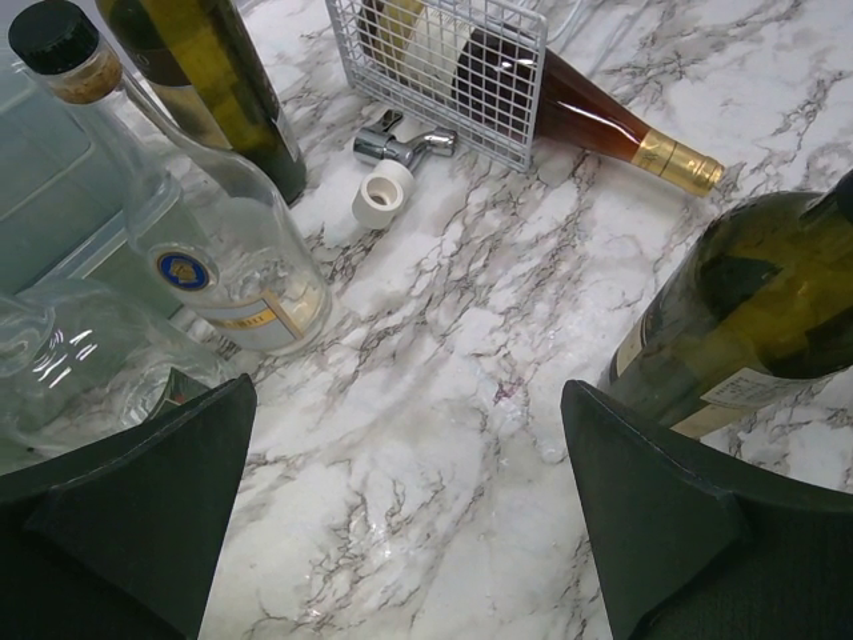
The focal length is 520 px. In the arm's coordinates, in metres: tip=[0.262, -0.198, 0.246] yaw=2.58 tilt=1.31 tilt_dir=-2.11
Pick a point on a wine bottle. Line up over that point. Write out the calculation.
Wine bottle: at (751, 320)
Going straight down, the gripper lands at: (452, 496)
Error right in the picture ~ 0.121 m
Error up in the picture ~ 0.036 m
Picture right, in the arm's axes = (cos(yaw), sin(yaw)) = (cos(2.58), sin(2.58)) = (-0.846, 0.533)
Picture up, in the arm's axes = (-sin(yaw), cos(yaw)) = (-0.533, -0.846)
Move = error right * picture right + error up * picture up = 0.121 * (-0.846, 0.533) + 0.036 * (-0.533, -0.846) = (-0.122, 0.034) m
Target = tip + move = (0.262, -0.198) + (-0.122, 0.034) = (0.140, -0.164) m
Length of the move = sqrt((-0.122)**2 + 0.034**2) = 0.127 m
Already lined up (within 0.02 m)? 0.127 >= 0.02, so no
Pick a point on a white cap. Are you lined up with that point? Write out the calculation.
White cap: at (383, 194)
Going straight down, the gripper lands at: (452, 496)
Error right in the picture ~ -0.047 m
Error up in the picture ~ 0.225 m
Picture right, in the arm's axes = (cos(yaw), sin(yaw)) = (cos(2.58), sin(2.58)) = (-0.846, 0.533)
Picture up, in the arm's axes = (-sin(yaw), cos(yaw)) = (-0.533, -0.846)
Move = error right * picture right + error up * picture up = -0.047 * (-0.846, 0.533) + 0.225 * (-0.533, -0.846) = (-0.080, -0.215) m
Target = tip + move = (0.262, -0.198) + (-0.080, -0.215) = (0.182, -0.413) m
Length of the move = sqrt((-0.080)**2 + (-0.215)**2) = 0.229 m
Lined up (within 0.02 m)? 0.229 >= 0.02, so no
